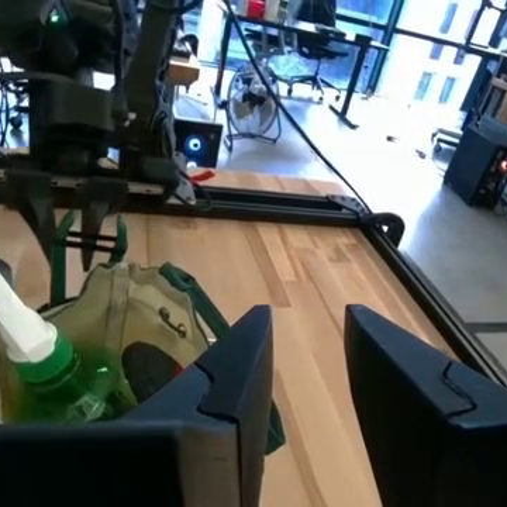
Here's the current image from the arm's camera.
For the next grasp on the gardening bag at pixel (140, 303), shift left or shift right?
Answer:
Horizontally, the gardening bag is offset from the gripper to the left.
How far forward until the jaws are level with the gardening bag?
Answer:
The gardening bag lies ahead of the gripper tips, along the gripper axis, by 0.162 meters.
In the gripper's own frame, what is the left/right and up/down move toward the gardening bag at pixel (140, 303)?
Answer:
In gripper coordinates, pointing the fingers straight at the gardening bag at pixel (140, 303) calls for a shift of 0.095 meters to the left and 0.076 meters down.
